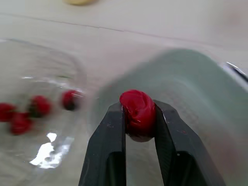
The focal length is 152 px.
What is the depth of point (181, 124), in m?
0.068
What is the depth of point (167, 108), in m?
0.079
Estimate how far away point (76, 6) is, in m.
0.336
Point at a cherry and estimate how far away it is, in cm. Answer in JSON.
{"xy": [137, 114], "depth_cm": 7.9}
